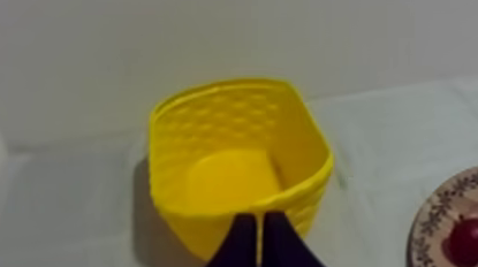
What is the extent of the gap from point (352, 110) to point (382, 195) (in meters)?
0.191

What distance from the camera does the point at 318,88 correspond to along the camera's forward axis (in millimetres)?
724

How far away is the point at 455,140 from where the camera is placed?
614 mm

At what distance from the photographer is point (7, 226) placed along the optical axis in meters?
0.572

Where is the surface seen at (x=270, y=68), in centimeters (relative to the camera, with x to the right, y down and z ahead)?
(5.0, -10.2, 69.3)

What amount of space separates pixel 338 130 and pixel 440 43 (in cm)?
25.5

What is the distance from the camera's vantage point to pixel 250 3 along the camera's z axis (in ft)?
2.064

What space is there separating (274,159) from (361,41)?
9.57 inches

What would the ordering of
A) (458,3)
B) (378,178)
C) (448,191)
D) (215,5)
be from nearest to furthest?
(448,191)
(378,178)
(215,5)
(458,3)

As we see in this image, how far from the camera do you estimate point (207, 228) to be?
0.423 meters

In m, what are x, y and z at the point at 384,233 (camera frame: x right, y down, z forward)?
(0.172, 0.119, 0.499)

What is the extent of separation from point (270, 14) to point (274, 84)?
12.5 cm

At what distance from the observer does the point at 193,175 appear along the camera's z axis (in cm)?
61.4

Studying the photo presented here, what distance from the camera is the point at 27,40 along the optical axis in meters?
0.603

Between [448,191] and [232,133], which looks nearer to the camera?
[448,191]

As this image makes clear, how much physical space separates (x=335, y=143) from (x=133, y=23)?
0.342 m

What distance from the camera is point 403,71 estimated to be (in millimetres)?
729

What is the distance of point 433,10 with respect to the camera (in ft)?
2.202

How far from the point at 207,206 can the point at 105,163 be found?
19.6 centimetres

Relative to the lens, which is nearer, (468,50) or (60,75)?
(60,75)

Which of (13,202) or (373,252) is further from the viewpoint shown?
(13,202)

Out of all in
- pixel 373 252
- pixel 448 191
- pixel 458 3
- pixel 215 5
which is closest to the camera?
pixel 373 252

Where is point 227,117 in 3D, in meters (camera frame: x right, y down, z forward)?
(-0.016, -0.021, 0.618)
